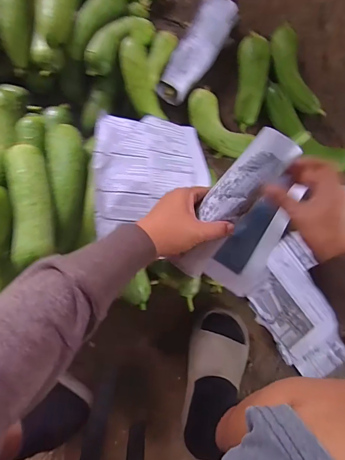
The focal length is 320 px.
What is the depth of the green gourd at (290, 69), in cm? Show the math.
Endpoints: (278, 27), (310, 114)
True size: about 18.6 cm
Apparent size = sqrt((310 - 278)^2 + (114 - 27)^2) = 93 px
Distance from the camera = focal length * true size / apparent size = 320 * 18.6 / 93 = 64.0 cm
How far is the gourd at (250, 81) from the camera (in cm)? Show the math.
Endpoints: (250, 32), (245, 130)
True size: about 19.2 cm
Apparent size = sqrt((250 - 245)^2 + (130 - 32)^2) = 98 px
Distance from the camera = focal length * true size / apparent size = 320 * 19.2 / 98 = 62.7 cm
